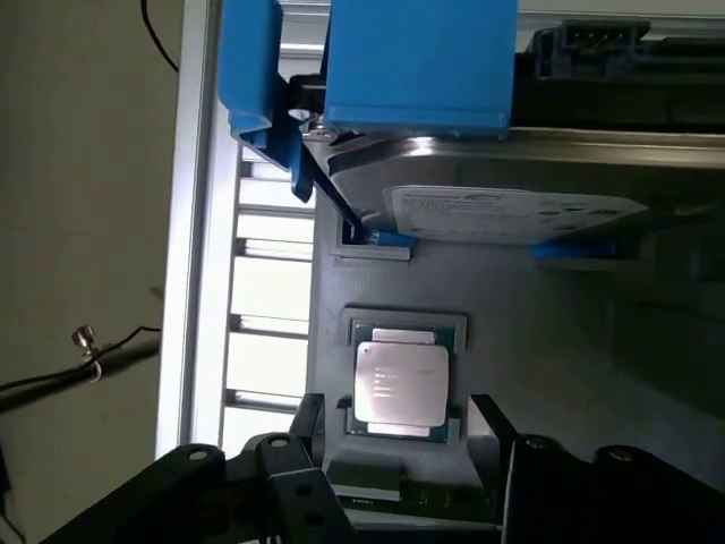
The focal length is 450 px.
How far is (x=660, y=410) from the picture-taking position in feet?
0.669

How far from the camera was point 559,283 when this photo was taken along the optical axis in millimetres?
208

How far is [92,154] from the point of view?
113.7cm

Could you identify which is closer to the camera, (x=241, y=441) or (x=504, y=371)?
(x=504, y=371)

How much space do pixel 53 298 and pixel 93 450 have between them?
0.411 metres

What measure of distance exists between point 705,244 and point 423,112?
0.203 meters

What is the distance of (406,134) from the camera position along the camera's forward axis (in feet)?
0.219

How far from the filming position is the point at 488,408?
0.442 ft

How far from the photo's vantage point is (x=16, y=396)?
0.309m

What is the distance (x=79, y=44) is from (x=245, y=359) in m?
1.296

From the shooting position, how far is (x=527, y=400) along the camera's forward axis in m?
0.211

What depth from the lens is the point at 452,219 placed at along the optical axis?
14.1cm

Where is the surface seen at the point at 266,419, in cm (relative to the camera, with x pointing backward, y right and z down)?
(-23.0, -4.9, 7.4)

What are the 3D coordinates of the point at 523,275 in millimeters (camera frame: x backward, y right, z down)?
(-210, 76, 0)

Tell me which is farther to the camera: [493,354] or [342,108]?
[493,354]

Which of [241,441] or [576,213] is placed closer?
[576,213]

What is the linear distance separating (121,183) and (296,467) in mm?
1227

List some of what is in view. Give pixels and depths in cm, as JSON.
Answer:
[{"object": "cpu", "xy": [400, 387], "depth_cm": 20.2}, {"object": "grey tray", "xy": [568, 341], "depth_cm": 20.8}, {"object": "hard drive", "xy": [509, 210], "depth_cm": 11.8}]
